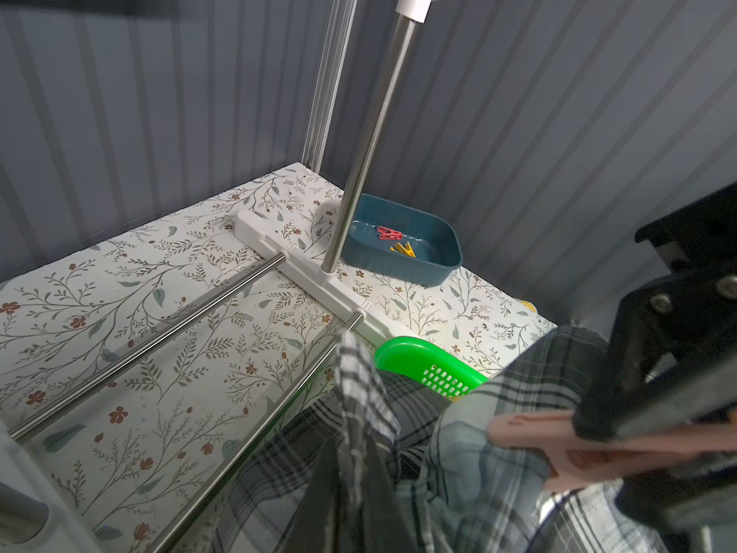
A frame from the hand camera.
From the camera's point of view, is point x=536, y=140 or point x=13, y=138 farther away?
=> point x=536, y=140
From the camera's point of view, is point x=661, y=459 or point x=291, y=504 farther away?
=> point x=291, y=504
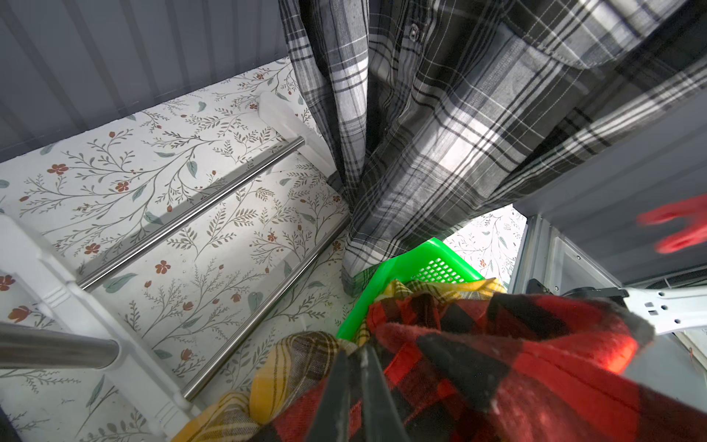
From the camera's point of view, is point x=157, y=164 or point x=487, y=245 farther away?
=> point x=487, y=245
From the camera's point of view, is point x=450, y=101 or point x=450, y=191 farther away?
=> point x=450, y=191
